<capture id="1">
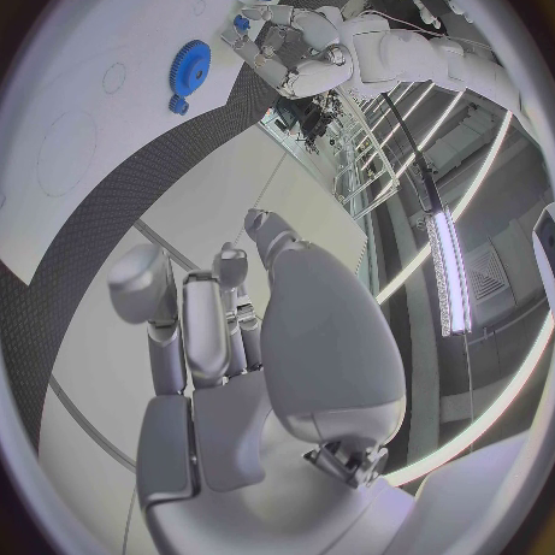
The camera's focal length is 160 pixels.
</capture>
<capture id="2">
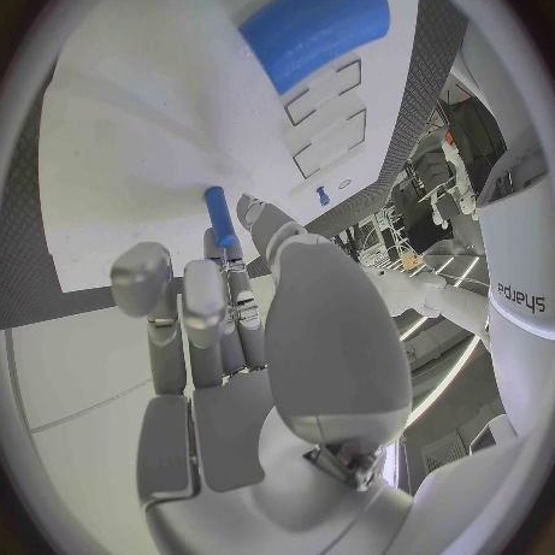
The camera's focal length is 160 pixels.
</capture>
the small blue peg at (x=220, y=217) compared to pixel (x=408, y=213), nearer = the small blue peg at (x=220, y=217)
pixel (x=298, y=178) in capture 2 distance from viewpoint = 0.17 metres
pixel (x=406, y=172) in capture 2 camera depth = 1.78 metres
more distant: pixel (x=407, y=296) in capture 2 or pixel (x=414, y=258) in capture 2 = pixel (x=414, y=258) in capture 2
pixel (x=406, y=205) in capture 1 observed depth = 2.13 metres
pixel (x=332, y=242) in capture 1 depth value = 1.21 metres
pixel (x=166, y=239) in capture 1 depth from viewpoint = 0.84 metres
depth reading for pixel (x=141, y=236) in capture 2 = 0.12 metres
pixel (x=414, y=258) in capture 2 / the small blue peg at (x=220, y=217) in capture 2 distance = 4.62 metres
